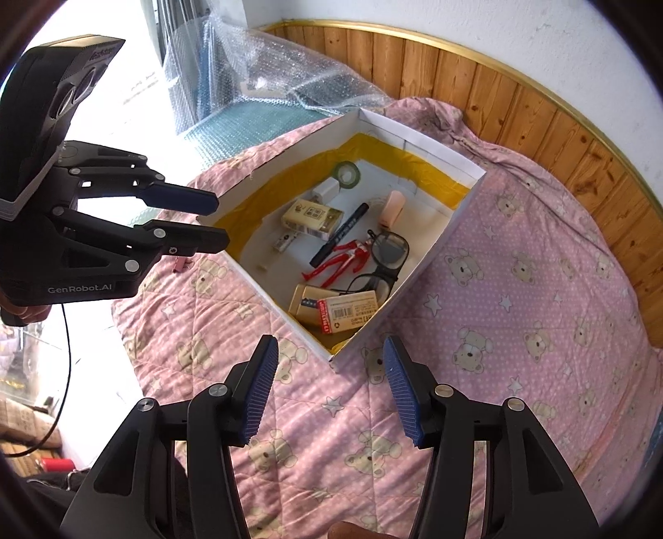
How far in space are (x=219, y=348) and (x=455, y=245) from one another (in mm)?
380

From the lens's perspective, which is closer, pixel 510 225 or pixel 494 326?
pixel 494 326

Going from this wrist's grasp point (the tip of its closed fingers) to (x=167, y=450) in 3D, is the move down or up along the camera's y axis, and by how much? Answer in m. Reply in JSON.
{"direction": "down", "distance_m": 0.022}

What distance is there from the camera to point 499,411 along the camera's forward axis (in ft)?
0.22

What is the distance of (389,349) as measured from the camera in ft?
0.38

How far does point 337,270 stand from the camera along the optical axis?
0.35 metres

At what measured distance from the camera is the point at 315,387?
291 millimetres

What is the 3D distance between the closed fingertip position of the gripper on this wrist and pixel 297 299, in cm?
16.9

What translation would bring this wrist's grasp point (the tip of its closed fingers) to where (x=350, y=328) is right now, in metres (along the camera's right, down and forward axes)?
(0.023, 0.021, 0.143)

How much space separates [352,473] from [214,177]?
530 millimetres

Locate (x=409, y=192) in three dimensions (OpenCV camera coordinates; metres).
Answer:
(0.140, -0.141, 0.410)

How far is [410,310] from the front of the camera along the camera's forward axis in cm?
32.3

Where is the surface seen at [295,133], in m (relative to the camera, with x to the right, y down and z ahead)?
(-0.067, -0.287, 0.463)

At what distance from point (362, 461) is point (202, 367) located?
0.24 metres

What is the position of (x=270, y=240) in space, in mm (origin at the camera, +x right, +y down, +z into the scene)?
(-89, -52, 383)

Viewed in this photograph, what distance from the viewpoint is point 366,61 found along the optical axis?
49.9cm

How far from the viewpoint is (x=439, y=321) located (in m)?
0.31

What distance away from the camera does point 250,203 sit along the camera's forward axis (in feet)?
1.06

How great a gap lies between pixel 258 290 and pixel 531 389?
39.2 centimetres

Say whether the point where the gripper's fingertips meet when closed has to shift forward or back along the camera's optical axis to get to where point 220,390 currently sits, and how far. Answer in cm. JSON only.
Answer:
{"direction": "back", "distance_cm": 5.2}

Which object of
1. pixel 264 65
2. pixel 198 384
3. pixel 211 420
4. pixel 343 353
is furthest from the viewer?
pixel 264 65

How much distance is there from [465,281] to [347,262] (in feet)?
0.58

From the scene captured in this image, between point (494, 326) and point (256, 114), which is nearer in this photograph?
point (494, 326)

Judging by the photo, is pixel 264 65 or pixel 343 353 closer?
pixel 343 353

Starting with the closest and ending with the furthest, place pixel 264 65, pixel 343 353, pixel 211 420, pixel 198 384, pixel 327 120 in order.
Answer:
pixel 211 420 < pixel 343 353 < pixel 198 384 < pixel 327 120 < pixel 264 65

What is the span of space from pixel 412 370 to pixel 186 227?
0.14m

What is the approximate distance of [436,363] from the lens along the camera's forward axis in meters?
0.29
